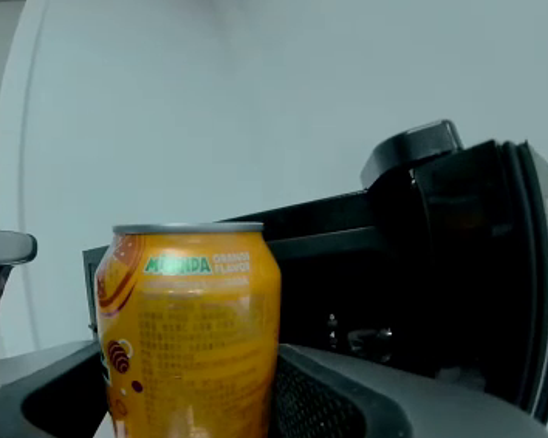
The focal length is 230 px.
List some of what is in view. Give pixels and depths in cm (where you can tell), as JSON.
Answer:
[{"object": "dark fridge", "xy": [420, 260]}, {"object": "can", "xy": [191, 361], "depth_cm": 5.3}]

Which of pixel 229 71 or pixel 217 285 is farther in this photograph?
pixel 229 71

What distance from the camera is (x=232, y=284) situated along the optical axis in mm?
62

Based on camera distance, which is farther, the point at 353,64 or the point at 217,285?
the point at 353,64

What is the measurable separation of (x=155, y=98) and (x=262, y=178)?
1.985ft

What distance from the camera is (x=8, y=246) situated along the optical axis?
9.8 centimetres

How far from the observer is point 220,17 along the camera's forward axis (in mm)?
1230

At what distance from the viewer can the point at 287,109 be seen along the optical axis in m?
1.051

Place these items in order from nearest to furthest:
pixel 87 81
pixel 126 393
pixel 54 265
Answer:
1. pixel 126 393
2. pixel 54 265
3. pixel 87 81

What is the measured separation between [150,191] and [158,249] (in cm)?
78.3

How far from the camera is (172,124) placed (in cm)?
84.5

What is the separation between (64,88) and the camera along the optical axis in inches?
22.50

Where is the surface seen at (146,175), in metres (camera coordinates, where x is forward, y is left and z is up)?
(0.728, 0.437, 0.162)

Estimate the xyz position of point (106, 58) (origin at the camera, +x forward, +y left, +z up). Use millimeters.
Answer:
(705, 641, 715)

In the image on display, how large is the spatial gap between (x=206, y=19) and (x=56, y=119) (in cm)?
113.3

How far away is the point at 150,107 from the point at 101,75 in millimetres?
255

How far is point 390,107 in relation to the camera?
784 millimetres

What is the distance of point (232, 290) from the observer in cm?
6.1
